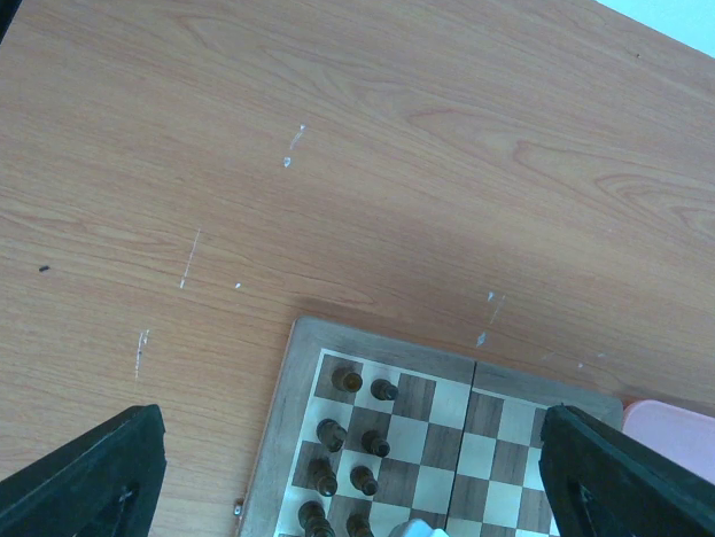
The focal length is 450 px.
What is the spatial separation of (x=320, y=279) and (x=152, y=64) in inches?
8.43

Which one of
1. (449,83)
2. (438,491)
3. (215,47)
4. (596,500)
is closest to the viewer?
(596,500)

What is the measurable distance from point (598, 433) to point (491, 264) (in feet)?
1.078

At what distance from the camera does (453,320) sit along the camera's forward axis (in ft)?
1.240

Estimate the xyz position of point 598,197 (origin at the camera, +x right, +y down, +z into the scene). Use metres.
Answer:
(0.233, -0.068, 0.435)

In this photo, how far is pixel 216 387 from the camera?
323 mm

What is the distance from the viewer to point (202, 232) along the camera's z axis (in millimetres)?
337

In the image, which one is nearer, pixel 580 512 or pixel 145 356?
pixel 580 512

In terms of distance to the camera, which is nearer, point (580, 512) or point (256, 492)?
point (580, 512)

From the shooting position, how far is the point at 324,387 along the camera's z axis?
319 mm

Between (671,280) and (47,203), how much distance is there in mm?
549

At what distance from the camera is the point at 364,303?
1.183 feet

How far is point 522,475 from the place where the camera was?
1.135 ft

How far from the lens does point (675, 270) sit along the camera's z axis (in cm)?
44.6

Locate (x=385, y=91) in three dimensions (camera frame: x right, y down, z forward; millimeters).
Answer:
(24, -156, 395)

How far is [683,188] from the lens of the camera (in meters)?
0.465

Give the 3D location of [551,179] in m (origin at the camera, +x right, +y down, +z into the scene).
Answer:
(0.183, -0.084, 0.425)

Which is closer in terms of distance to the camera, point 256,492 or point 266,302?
point 256,492

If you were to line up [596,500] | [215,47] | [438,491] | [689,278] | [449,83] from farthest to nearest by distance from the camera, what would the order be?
1. [689,278]
2. [449,83]
3. [215,47]
4. [438,491]
5. [596,500]

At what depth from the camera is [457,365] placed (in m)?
0.346

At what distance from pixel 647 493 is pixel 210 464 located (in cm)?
31.0

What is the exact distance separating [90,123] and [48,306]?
0.138m

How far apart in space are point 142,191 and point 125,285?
71 mm
